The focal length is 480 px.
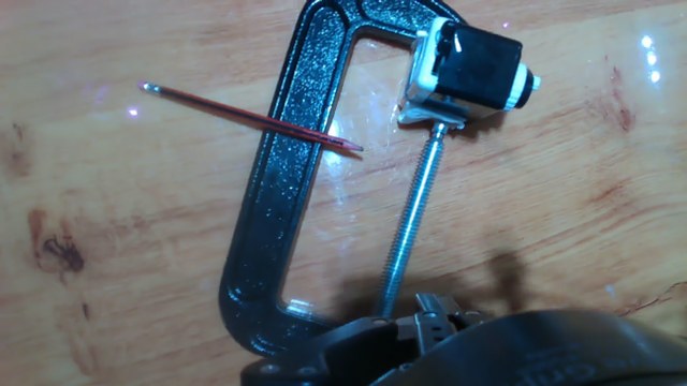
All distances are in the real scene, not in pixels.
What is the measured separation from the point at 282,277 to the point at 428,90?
175mm

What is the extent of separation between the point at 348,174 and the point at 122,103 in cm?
18.0

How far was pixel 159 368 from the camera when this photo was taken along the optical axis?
37.5 centimetres

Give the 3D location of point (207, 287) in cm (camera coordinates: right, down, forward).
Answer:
(-11.0, 7.1, 37.5)

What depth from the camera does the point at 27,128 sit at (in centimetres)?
36.9

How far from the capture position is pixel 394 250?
35.9 centimetres

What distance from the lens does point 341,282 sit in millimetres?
378

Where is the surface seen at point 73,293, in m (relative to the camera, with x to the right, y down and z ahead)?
(-0.211, 0.075, 0.372)

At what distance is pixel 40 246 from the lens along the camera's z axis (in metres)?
0.371

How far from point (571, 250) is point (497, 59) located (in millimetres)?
174

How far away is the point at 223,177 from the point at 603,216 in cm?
29.8

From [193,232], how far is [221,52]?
0.140m

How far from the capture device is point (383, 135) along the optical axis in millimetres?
378

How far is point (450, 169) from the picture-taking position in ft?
1.244

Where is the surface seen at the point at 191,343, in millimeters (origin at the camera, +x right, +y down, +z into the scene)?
(-122, 114, 375)

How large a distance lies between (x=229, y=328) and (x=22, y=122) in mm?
222

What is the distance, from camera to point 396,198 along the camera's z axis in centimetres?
37.8

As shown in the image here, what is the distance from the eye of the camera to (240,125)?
374 millimetres
